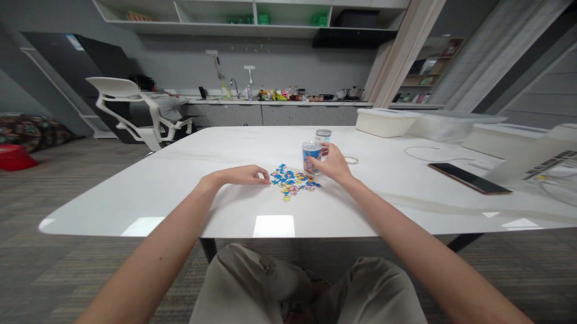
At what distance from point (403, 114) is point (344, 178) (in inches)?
27.51

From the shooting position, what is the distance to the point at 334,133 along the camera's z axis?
3.025 feet

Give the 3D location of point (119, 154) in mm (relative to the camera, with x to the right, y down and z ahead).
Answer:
(-2198, -145, 1848)

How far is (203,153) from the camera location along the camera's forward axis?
0.51 meters

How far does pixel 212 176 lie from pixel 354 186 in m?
0.29

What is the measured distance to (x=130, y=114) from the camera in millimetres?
1512

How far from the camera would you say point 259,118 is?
211.4cm

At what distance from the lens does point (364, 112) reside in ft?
2.59

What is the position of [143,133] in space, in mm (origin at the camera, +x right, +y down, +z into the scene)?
(-1528, -415, 1507)

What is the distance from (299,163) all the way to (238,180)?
22.9 cm

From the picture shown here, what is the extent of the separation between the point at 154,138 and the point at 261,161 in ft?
5.87

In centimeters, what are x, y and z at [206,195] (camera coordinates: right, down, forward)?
(-14.6, 8.1, 25.8)

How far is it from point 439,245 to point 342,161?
0.22 meters

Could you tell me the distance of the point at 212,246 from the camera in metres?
0.57

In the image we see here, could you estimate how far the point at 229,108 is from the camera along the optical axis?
202.8 centimetres

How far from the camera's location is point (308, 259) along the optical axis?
76.1 cm

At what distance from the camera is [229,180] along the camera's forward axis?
29.3cm
